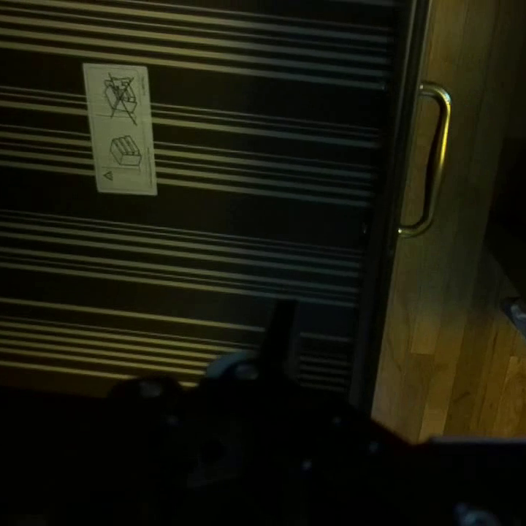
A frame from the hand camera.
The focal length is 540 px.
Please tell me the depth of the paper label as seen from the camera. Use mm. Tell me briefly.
Roughly 412mm.
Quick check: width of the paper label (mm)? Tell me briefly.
Best guess: 50mm.
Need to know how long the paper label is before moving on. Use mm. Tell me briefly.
About 96mm, I think.
